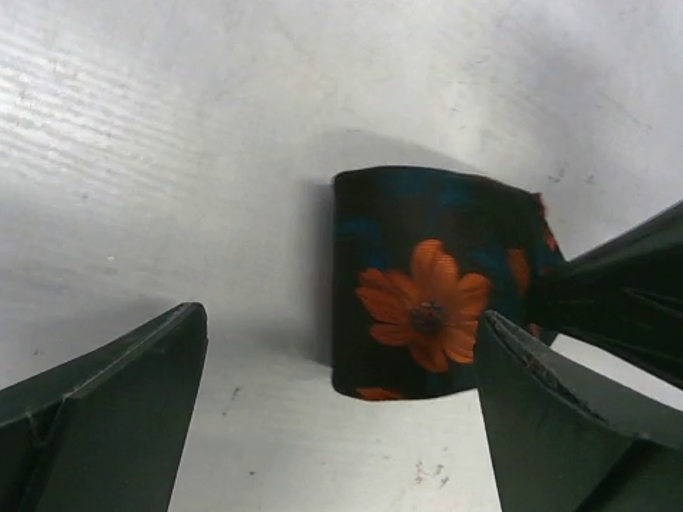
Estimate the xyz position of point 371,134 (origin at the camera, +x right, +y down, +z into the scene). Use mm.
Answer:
(11, -45, 209)

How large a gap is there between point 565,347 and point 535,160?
0.324 ft

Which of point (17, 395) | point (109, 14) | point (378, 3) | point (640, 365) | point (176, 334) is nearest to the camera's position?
point (17, 395)

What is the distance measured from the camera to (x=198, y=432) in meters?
0.19

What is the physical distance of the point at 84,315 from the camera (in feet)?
0.54

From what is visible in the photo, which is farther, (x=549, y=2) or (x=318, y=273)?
(x=549, y=2)

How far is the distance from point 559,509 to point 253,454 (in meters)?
0.14

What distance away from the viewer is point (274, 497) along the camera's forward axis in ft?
0.68

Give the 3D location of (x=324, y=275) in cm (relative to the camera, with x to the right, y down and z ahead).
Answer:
(-0.6, 0.7, 20.6)

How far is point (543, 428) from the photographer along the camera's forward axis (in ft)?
0.30

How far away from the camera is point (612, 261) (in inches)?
7.06

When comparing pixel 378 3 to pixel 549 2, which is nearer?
pixel 378 3

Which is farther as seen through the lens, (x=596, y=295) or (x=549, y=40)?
(x=549, y=40)

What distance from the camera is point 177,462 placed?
12.9cm

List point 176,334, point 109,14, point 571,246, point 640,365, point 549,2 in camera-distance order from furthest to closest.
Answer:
point 571,246, point 549,2, point 640,365, point 109,14, point 176,334

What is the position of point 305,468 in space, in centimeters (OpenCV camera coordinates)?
(-1.3, 8.0, 21.1)

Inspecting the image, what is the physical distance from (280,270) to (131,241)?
50mm

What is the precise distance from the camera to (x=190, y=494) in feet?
0.62

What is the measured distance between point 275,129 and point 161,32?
0.148ft

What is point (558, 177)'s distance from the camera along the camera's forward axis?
0.27 metres

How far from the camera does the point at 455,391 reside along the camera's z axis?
17.3 cm

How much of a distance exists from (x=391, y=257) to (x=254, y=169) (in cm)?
5.5

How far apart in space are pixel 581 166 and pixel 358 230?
15.7cm
